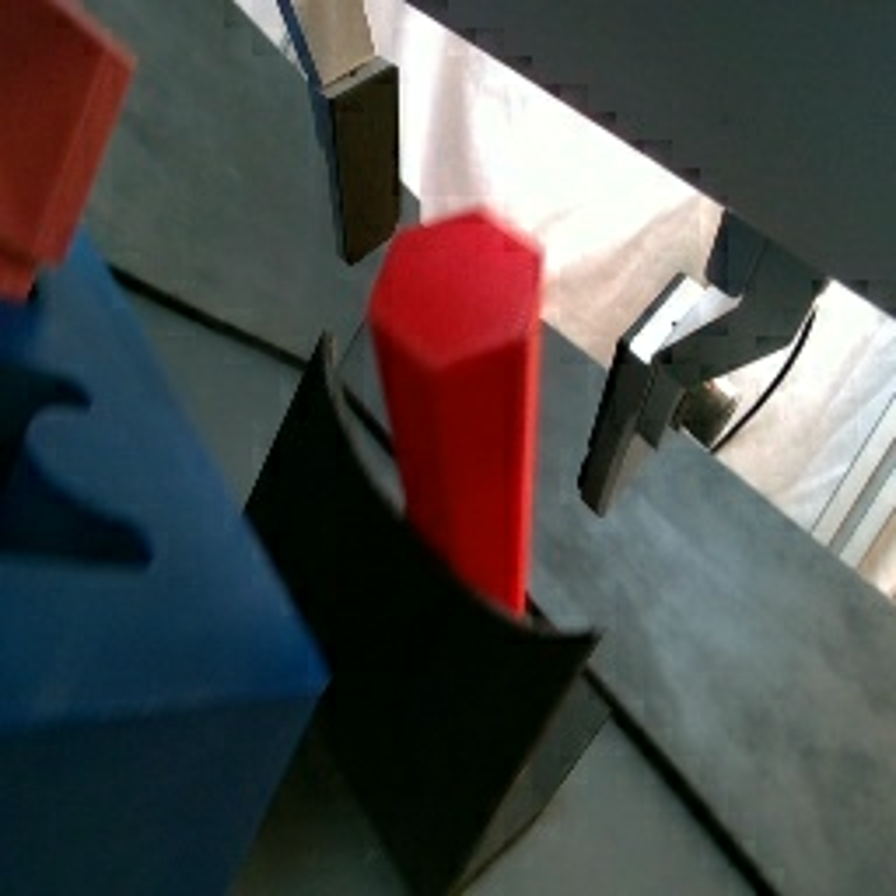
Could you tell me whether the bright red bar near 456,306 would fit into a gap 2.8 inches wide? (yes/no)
Yes
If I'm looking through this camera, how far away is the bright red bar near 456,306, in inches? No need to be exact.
It's roughly 5 inches from the lens.
